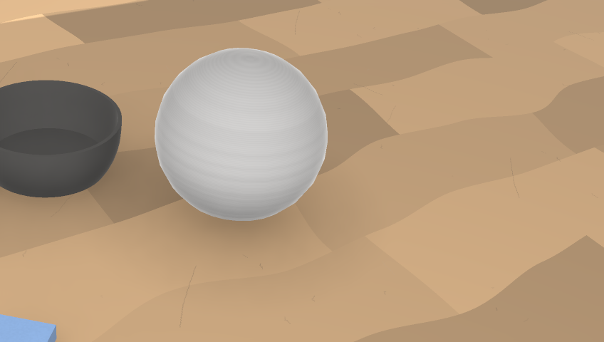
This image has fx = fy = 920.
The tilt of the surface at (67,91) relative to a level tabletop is 88°.
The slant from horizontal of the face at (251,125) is 50°.
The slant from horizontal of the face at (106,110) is 86°.
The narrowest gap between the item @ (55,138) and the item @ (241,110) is 1.8cm.
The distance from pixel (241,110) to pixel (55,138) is 11.0cm.
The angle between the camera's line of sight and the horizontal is 34°.
